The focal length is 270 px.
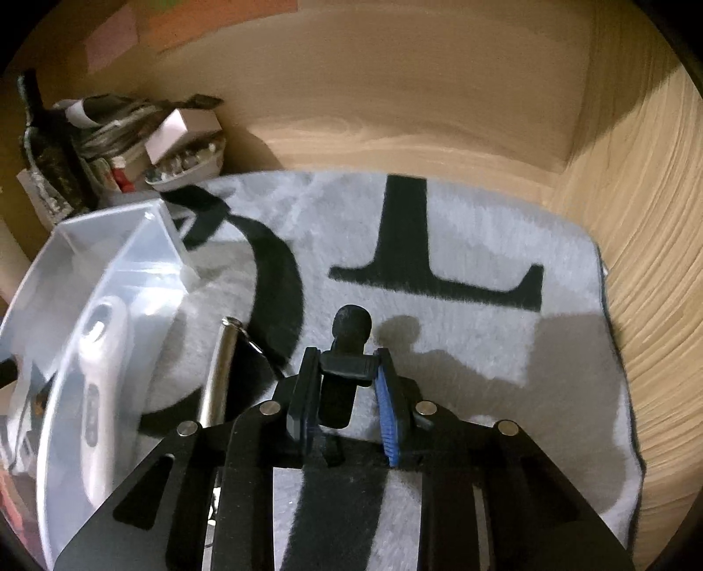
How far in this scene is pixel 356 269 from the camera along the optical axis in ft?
0.645

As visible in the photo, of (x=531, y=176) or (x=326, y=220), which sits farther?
(x=531, y=176)

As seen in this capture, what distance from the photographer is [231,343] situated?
0.153m

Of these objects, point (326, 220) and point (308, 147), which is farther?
point (308, 147)

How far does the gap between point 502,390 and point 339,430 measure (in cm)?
9.9

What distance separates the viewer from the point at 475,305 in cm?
17.3

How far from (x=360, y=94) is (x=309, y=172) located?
4.22 inches

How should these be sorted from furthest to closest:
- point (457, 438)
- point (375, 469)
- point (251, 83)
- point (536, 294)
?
point (251, 83)
point (536, 294)
point (375, 469)
point (457, 438)

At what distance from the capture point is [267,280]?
193 millimetres

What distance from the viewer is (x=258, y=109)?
262 millimetres

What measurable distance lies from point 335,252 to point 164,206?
13.1cm

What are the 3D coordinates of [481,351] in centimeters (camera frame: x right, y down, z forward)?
(8.7, 3.9, 15.2)

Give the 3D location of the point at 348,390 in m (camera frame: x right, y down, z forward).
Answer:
(0.002, 0.044, 0.112)

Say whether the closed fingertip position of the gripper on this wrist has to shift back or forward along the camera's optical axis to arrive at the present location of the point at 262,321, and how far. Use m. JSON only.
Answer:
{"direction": "forward", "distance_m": 0.043}

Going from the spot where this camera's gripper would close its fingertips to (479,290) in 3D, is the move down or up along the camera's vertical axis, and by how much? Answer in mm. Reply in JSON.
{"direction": "up", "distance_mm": 36}

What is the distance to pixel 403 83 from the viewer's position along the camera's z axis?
0.215m

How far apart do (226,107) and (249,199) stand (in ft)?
0.485

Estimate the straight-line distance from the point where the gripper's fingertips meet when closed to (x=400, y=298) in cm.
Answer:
7.1

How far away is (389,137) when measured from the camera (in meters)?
0.269

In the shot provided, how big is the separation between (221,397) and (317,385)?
0.241ft

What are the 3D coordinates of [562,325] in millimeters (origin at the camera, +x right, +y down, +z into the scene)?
(167, 27, 155)

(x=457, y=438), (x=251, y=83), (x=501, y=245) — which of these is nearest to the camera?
(x=457, y=438)

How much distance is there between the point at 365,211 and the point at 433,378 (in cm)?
15.3

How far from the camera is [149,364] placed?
0.149 meters

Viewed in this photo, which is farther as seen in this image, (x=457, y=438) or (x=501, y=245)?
(x=501, y=245)

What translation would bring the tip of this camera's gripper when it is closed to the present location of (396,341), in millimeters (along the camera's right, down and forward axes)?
(31, -6, 32)

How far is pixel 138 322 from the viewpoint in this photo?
16.8 centimetres
